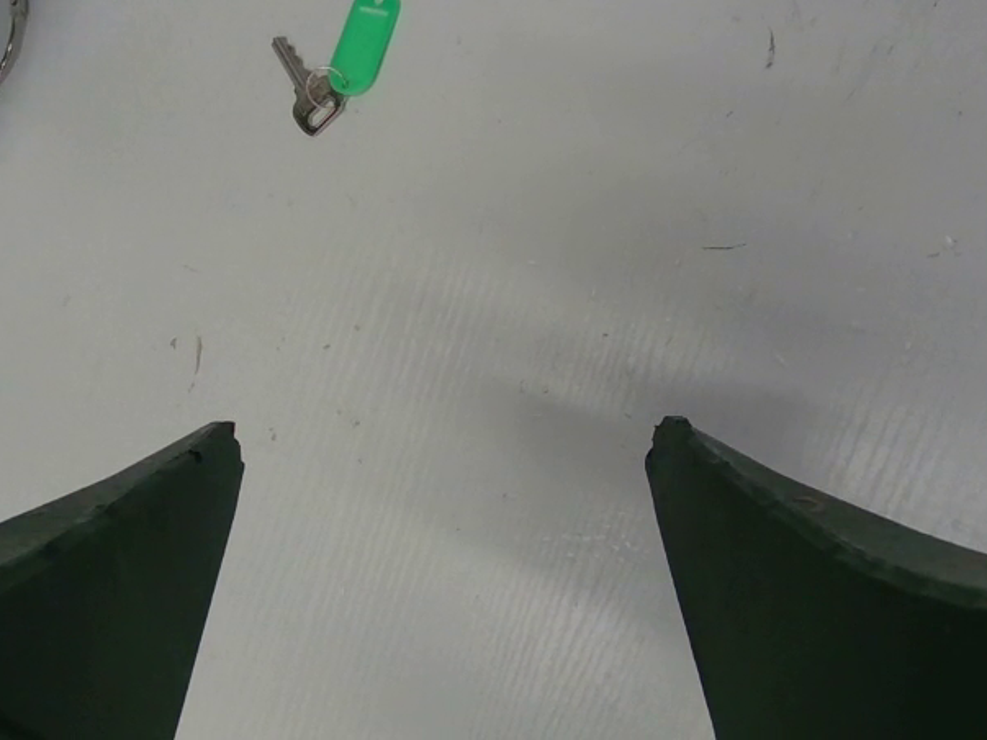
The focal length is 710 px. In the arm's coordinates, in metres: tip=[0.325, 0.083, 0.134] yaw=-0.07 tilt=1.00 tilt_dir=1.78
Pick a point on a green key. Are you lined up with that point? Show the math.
Green key: at (364, 36)
Where the gripper would land if lowered vertically: (577, 421)
Gap right in the image ~ -0.086 m
Gap up in the image ~ 0.159 m
Image right, in the arm's axes = (cos(yaw), sin(yaw)) = (cos(-0.07), sin(-0.07)) = (0.998, -0.070)
Image up, in the arm's axes = (-sin(yaw), cos(yaw)) = (0.070, 0.998)
Move = gap right * image right + gap up * image up = -0.086 * (0.998, -0.070) + 0.159 * (0.070, 0.998) = (-0.075, 0.165) m
Target = tip + move = (0.325, 0.083) + (-0.075, 0.165) = (0.250, 0.248) m
Distance to move = sqrt((-0.075)**2 + 0.165**2) = 0.181 m
Lined up (within 0.02 m)? 0.181 >= 0.02, so no
